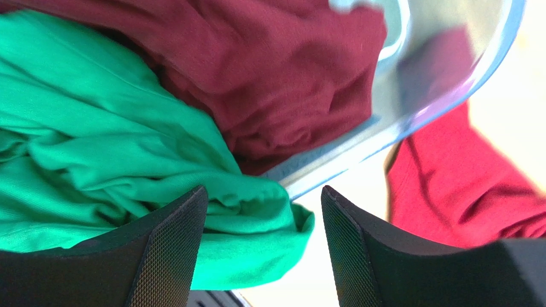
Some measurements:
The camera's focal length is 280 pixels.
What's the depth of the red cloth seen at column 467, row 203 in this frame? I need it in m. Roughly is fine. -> 0.29
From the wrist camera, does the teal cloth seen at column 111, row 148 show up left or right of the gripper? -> left
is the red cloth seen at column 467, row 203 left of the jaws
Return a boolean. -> false
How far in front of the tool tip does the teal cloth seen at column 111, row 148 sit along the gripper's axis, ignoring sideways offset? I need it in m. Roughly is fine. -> 0.01
